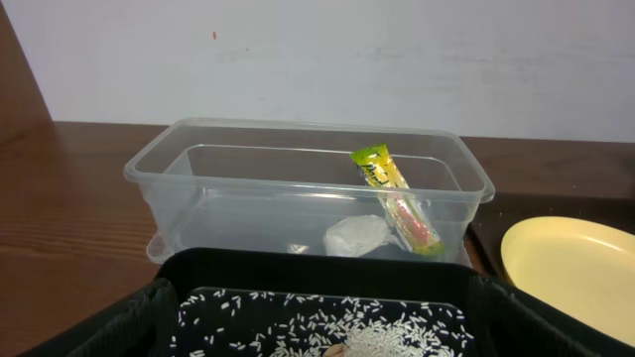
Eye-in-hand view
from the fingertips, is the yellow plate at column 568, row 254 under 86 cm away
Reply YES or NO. YES
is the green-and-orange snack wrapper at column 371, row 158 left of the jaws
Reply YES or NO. NO
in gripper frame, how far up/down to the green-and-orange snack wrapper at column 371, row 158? 5.8 cm down
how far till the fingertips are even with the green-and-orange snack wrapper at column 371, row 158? 24.6 cm
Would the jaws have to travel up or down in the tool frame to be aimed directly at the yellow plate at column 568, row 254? down
